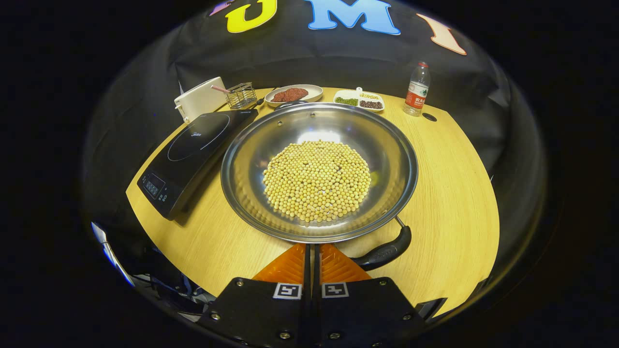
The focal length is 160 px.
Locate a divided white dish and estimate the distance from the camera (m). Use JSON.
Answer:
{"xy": [361, 97], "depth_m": 0.426}

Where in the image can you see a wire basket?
(241, 95)

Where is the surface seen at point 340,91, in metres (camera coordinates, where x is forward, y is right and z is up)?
(0.475, 0.110, 0.356)

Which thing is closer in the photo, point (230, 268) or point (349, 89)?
point (230, 268)

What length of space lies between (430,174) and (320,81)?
0.573 metres

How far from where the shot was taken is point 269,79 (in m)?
0.571

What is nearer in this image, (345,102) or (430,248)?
(430,248)

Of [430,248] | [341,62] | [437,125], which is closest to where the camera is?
[430,248]

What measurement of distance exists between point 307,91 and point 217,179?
1.551ft

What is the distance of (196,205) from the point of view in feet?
0.773

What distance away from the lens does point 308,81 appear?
1.804 feet

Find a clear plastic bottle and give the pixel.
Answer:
(417, 90)

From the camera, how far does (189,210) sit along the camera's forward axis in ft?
0.747

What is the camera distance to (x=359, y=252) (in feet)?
0.567

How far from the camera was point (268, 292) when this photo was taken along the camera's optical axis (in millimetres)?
63

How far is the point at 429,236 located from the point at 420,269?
2.33 inches

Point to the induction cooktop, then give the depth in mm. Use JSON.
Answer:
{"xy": [193, 150], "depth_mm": 266}

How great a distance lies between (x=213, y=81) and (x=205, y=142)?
41.7 centimetres

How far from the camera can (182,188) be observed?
201mm

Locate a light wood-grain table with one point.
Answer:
(450, 193)

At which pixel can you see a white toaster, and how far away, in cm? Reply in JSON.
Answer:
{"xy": [200, 99], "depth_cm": 40.8}

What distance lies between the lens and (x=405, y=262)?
0.488ft

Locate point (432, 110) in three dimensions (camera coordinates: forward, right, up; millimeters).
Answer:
(406, 473, 294)
